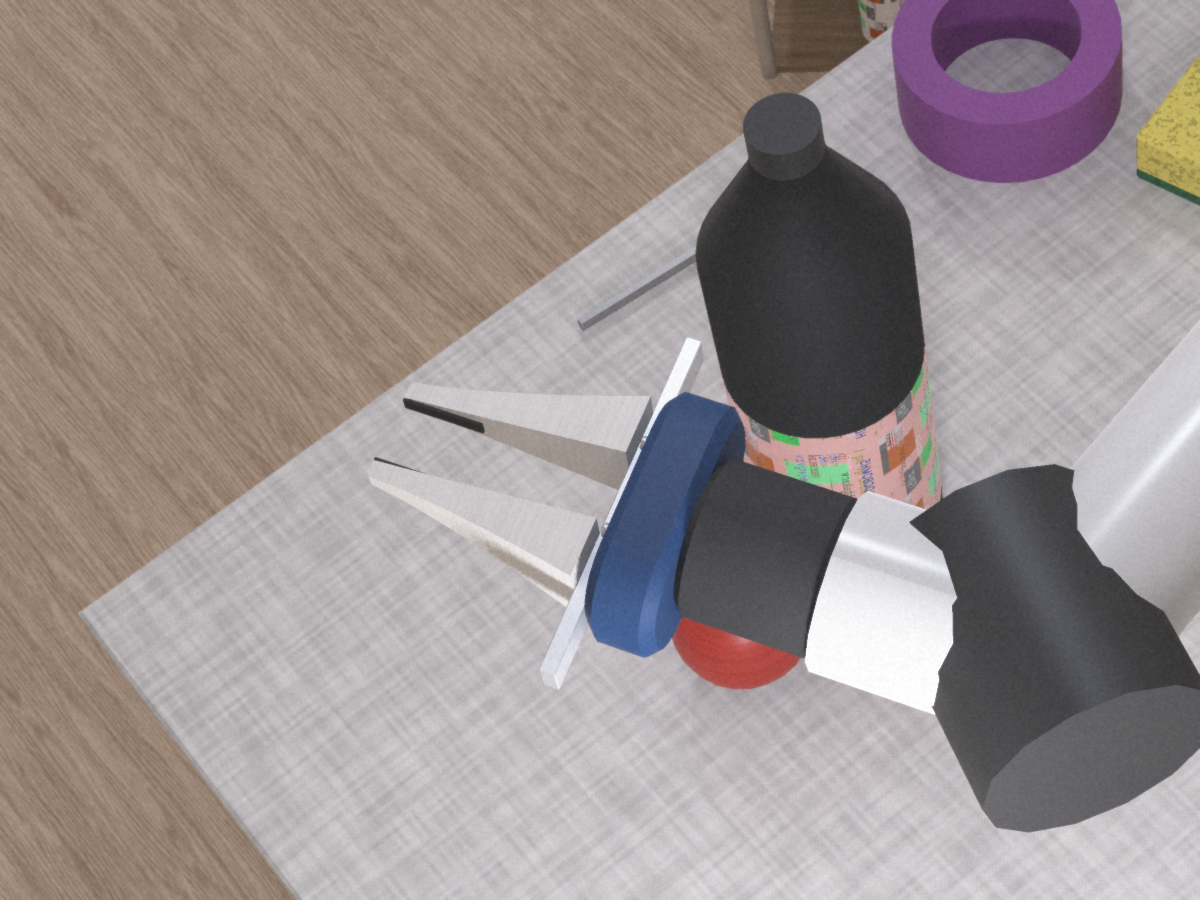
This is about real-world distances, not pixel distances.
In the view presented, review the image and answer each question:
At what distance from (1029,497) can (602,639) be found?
5.84 inches

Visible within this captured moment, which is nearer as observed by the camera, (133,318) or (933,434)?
(933,434)

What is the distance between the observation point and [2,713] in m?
2.38

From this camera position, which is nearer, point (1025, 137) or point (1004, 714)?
point (1004, 714)

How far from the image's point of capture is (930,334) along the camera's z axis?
133.7 centimetres

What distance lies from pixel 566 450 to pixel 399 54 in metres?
1.85

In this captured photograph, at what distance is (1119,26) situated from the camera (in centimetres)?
135.9

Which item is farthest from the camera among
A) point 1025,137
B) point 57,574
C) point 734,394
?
point 57,574

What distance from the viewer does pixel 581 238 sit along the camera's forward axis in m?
2.55

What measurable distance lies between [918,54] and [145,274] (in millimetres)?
1385

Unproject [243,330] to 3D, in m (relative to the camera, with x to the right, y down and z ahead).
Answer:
(-0.339, -0.113, 2.560)

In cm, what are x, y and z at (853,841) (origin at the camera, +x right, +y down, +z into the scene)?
(11.3, 17.4, 120.1)

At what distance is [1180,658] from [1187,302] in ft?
1.68

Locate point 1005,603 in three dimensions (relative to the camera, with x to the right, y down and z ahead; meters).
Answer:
(0.127, 0.048, 0.842)

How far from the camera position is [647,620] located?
0.88m

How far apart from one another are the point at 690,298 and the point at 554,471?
119 mm

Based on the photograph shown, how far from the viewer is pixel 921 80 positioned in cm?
136.1

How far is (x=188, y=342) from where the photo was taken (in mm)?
2564

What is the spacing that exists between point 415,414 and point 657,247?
0.504 feet

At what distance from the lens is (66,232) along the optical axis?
2662 mm

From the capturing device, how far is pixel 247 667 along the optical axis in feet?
4.27

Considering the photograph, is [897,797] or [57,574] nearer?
[897,797]

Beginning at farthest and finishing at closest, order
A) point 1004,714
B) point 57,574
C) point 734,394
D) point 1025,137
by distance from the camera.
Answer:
point 57,574
point 1025,137
point 734,394
point 1004,714
